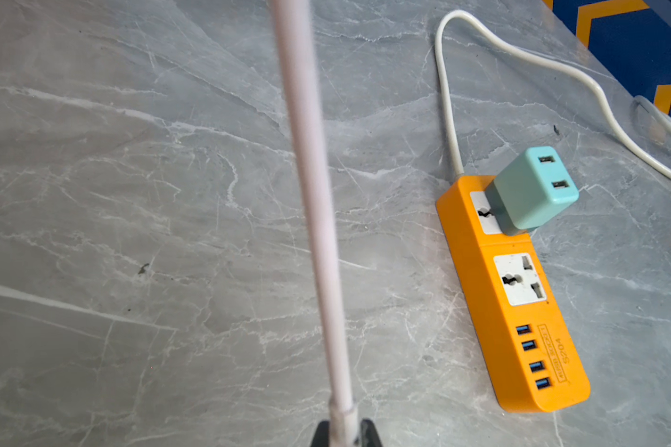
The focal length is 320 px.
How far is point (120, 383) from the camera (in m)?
0.162
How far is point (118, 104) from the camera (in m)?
0.220
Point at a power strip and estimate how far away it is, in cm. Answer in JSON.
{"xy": [537, 373], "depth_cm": 19.7}
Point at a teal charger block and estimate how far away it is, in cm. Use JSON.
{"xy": [531, 190], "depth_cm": 20.2}
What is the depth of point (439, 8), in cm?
38.2
